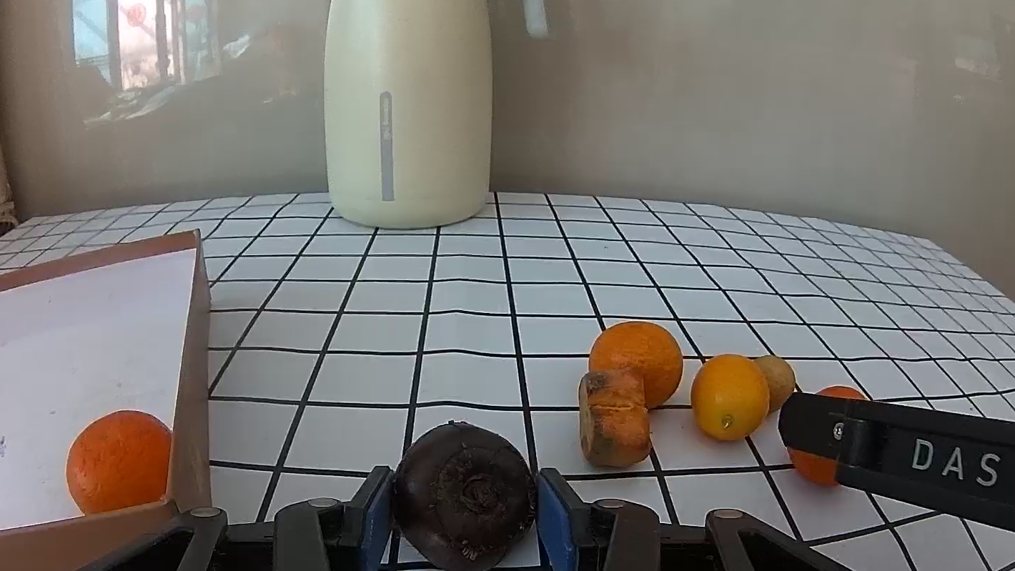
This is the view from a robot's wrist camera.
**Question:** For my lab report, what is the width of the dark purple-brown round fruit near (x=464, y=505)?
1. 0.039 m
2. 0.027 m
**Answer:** 1

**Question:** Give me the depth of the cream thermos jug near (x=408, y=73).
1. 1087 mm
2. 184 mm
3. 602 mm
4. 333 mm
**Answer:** 4

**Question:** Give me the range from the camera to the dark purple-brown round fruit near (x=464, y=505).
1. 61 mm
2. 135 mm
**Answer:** 2

